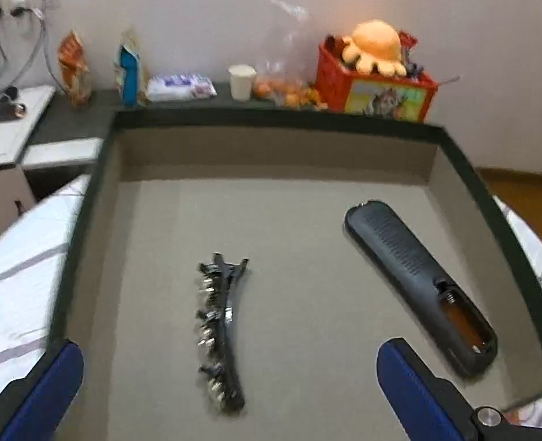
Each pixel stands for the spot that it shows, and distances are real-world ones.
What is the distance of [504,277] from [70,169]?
87.6 cm

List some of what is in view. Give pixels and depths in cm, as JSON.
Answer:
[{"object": "grey cardboard floor", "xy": [293, 205], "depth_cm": 27.3}]

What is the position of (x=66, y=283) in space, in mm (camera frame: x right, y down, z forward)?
(-98, 30, 150)

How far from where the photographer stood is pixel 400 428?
0.552ft

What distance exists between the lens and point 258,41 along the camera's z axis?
980mm

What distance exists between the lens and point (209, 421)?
0.161m

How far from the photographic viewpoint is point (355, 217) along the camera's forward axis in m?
0.257

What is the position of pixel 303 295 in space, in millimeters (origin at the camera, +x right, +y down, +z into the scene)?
(21, 47, 221)

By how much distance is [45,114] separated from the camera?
2.832ft

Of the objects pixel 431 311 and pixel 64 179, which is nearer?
pixel 431 311

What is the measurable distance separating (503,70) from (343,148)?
4.600 feet

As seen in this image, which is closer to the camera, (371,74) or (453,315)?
(453,315)

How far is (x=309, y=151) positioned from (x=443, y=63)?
116.3cm

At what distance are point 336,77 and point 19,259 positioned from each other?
3.026 ft

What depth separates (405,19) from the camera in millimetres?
981

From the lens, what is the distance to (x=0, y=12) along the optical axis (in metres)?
0.681

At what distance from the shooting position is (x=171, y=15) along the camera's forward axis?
86.8cm

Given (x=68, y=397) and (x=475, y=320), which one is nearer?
(x=68, y=397)
